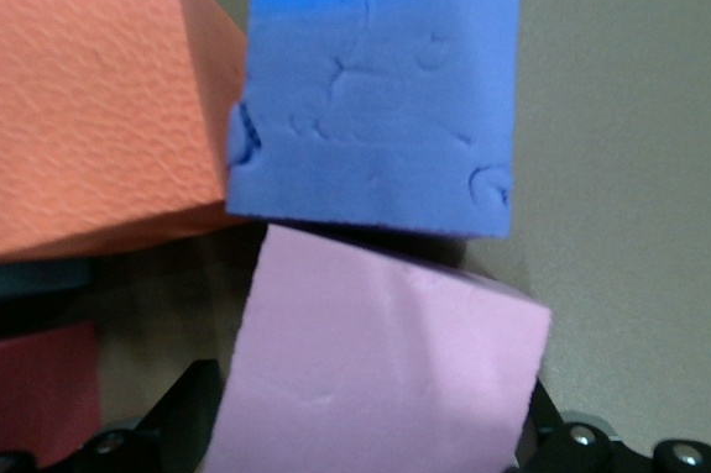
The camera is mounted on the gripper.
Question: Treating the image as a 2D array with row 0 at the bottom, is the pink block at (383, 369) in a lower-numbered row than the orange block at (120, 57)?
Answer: yes

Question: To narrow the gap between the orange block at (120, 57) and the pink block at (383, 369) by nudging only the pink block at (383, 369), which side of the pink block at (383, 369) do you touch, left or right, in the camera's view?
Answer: right

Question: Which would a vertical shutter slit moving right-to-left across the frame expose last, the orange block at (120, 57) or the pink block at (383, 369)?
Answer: the orange block

